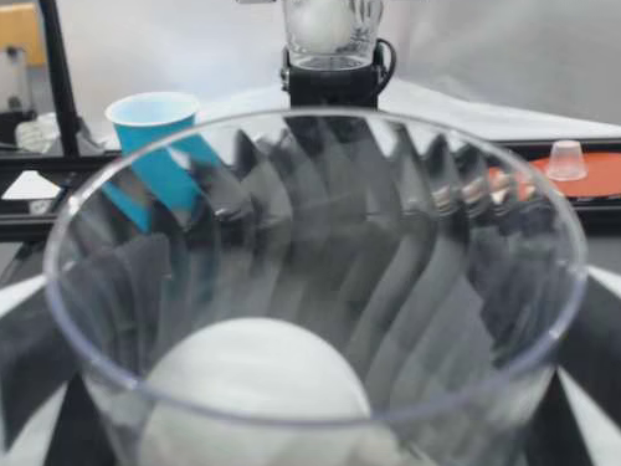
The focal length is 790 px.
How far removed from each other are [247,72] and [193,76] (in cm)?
7.6

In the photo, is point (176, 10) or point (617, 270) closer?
point (617, 270)

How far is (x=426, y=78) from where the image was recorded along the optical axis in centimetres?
112.4

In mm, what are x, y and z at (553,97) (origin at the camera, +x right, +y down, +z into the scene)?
(319, -178, 1045)

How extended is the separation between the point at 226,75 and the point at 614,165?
1.653ft

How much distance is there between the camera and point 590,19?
97.1cm

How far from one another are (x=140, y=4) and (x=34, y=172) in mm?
243

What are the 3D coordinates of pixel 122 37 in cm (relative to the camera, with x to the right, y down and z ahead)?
(-23.2, -24.1, 98.2)

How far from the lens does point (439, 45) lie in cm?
109.0

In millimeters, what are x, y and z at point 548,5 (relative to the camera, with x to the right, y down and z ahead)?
(295, -282, 990)

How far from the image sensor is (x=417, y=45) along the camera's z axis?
1.108 m

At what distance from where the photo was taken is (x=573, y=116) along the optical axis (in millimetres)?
1046

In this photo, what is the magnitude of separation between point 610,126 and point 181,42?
0.553 meters

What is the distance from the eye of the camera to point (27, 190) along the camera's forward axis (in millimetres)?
916

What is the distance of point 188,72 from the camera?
1.041 m

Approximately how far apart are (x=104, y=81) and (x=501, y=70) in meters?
0.517

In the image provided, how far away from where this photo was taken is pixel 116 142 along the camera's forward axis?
1.020 m

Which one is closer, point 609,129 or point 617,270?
point 617,270

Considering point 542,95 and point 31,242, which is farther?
point 542,95

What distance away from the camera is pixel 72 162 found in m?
0.962

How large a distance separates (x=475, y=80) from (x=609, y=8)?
19.7cm
